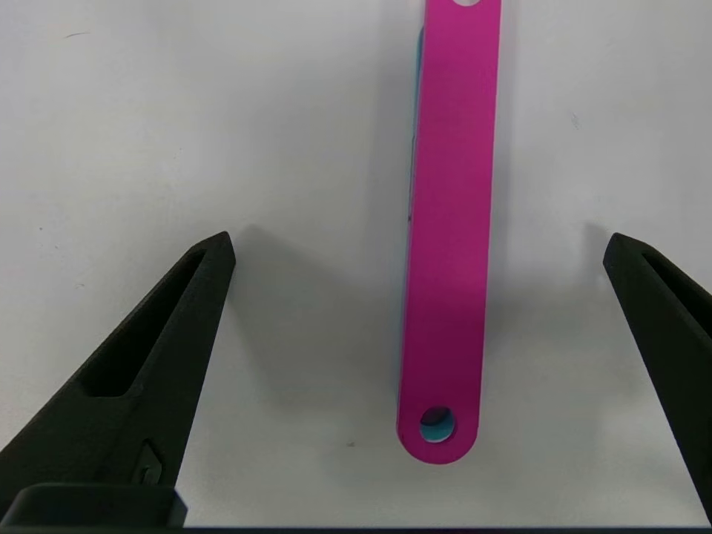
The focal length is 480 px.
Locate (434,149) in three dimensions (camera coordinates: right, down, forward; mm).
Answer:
(20, -29, 119)

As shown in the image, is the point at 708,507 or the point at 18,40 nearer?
the point at 708,507

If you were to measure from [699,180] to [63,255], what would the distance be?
17.7cm

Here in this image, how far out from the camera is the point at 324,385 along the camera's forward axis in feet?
0.418

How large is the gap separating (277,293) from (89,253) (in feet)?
0.164

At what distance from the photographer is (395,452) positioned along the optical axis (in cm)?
12.6

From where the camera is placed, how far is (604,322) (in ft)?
0.427

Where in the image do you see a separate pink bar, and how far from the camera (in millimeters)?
[451,222], 118 millimeters

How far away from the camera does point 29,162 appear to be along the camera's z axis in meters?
0.133

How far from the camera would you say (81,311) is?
0.128 metres

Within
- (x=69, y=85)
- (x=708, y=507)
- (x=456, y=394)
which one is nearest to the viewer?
(x=708, y=507)

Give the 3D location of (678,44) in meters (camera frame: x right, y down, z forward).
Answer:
(0.097, -0.067, 0.139)

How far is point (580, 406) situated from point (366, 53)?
115mm

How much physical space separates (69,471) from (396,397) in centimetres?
7.9

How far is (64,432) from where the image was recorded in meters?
0.072

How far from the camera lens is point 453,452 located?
11.2cm

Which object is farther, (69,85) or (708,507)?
(69,85)

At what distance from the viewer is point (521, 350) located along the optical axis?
0.129m
